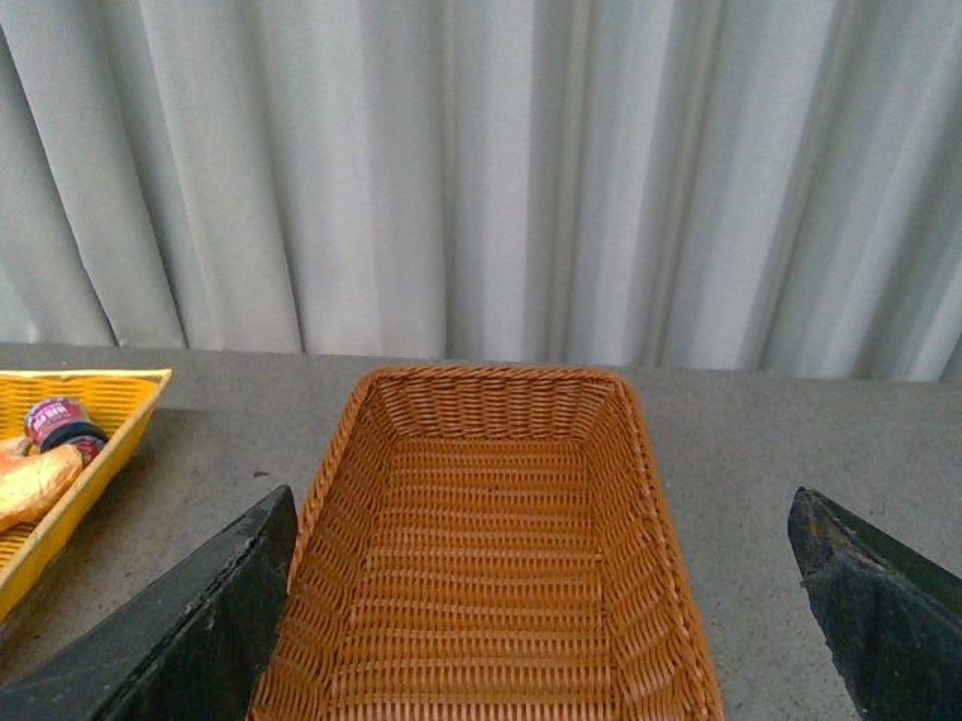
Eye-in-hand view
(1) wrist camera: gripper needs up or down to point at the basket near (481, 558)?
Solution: Down.
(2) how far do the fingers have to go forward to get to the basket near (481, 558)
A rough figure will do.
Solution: 9 inches.
